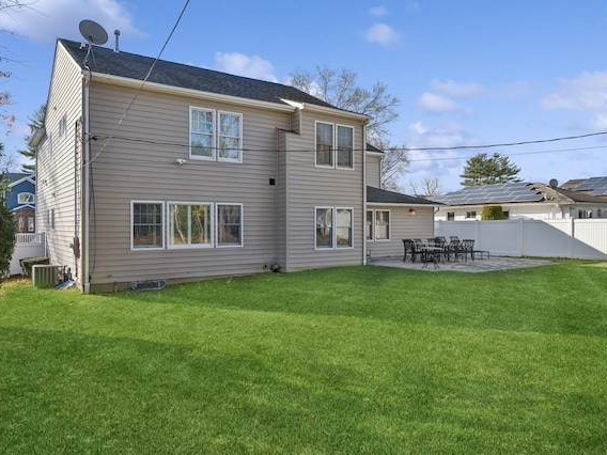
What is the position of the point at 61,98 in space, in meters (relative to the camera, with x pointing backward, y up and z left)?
(-12.68, 3.98, 7.49)

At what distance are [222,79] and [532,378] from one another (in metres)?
12.9

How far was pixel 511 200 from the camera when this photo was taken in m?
24.8

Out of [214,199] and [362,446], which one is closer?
[362,446]

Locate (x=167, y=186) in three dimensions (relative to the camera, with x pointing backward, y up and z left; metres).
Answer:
(-11.24, 1.12, 3.72)

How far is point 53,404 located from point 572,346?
6190 mm

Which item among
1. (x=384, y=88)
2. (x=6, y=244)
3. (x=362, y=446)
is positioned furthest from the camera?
(x=384, y=88)

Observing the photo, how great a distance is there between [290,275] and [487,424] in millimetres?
9249

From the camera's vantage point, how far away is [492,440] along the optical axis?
10.5 feet

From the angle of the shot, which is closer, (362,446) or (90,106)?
(362,446)

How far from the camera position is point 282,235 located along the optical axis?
13136 mm

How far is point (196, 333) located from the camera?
6307mm

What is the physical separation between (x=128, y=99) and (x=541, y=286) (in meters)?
11.5

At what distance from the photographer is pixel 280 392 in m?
4.11

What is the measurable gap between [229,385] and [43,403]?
175 centimetres

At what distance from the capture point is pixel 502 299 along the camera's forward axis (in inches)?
345

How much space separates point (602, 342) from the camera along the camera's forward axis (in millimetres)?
5834

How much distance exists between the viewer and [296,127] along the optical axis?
44.0 feet

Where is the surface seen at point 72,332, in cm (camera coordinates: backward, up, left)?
(-647, -166, 365)

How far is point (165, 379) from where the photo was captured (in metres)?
4.45

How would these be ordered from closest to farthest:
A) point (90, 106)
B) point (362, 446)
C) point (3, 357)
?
1. point (362, 446)
2. point (3, 357)
3. point (90, 106)

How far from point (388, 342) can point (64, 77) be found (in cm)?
1202

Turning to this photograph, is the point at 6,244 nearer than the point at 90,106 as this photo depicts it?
Yes
